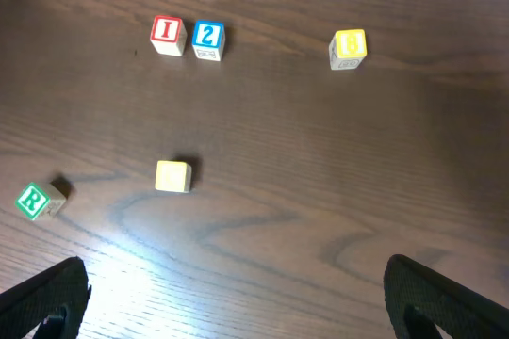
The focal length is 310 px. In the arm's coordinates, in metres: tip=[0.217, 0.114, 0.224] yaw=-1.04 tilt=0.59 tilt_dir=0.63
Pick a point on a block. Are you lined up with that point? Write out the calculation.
Block: pixel (348, 48)
Going straight down, the gripper lands at: (246, 234)
Offset right in the picture ≈ 0.107 m
Offset up in the picture ≈ 0.192 m
Picture right, in the arm's axes = (cos(yaw), sin(yaw)) = (cos(-1.04), sin(-1.04)) = (0.506, -0.862)
Picture up, in the arm's axes = (-sin(yaw), cos(yaw)) = (0.862, 0.506)
Move = offset right · picture right + offset up · picture up = 0.107 · (0.506, -0.862) + 0.192 · (0.862, 0.506) = (0.220, 0.005) m
New position = tip + move = (0.217, 0.114) + (0.220, 0.005) = (0.437, 0.119) m
Length of the move = √(0.220² + 0.005²) = 0.220 m
Lined up (within 0.02 m)? 0.220 ≥ 0.02, so no
